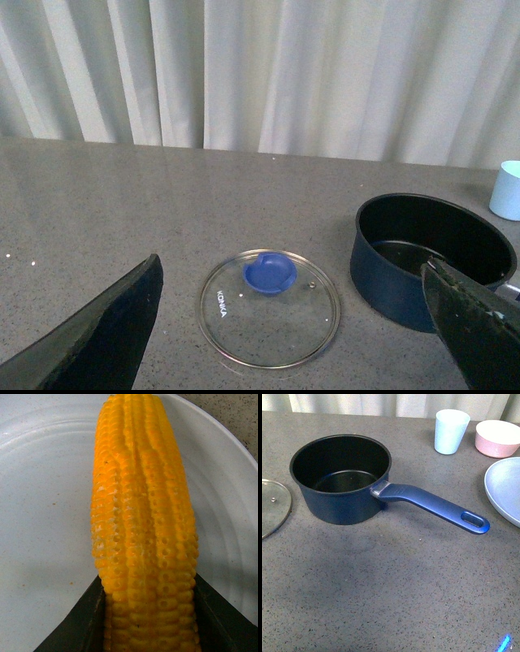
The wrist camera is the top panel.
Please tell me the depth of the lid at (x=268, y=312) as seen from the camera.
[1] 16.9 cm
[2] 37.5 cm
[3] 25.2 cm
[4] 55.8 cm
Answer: [2]
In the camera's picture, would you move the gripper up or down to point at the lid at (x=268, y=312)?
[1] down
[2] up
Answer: [1]
